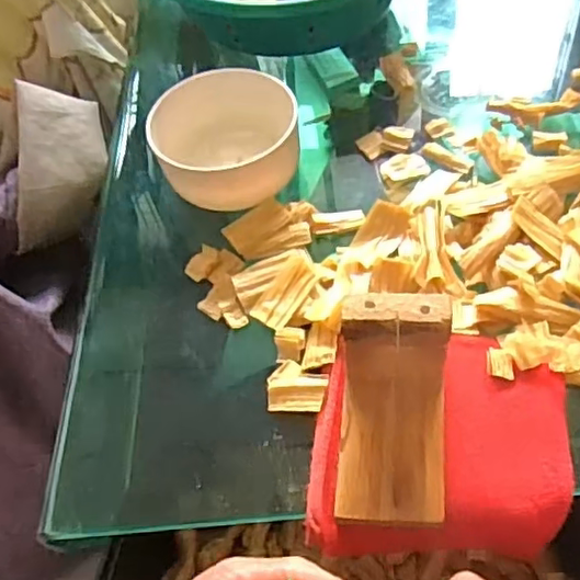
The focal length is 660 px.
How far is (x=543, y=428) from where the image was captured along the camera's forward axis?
38.1 centimetres

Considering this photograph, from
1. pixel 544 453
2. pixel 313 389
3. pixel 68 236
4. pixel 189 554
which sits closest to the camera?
pixel 544 453

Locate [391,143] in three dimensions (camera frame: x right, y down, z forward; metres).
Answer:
(0.084, -0.119, 0.532)

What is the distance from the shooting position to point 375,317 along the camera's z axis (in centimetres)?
35.2

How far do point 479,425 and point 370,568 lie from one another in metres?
0.161

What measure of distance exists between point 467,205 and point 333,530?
0.249 m

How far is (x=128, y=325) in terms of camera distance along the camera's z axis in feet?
1.705

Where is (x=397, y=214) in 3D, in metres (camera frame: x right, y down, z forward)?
(0.080, -0.055, 0.480)

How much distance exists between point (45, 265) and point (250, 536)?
0.312 metres

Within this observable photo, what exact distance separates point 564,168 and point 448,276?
5.23 inches

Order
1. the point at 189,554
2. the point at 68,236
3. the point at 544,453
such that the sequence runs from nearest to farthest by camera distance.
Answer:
the point at 544,453 < the point at 189,554 < the point at 68,236

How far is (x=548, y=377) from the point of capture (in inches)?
15.62

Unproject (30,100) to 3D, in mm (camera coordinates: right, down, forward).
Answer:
(-223, -165, 609)

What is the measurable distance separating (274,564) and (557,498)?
0.188m

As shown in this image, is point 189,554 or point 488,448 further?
point 189,554

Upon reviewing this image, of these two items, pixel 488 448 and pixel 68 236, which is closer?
pixel 488 448

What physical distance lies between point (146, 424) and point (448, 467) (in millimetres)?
240

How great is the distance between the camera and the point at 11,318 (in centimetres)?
56.6

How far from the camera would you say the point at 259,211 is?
49.8 centimetres

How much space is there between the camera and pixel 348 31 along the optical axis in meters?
0.584

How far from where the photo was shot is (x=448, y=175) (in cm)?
50.1

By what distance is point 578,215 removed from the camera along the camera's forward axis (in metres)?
0.454
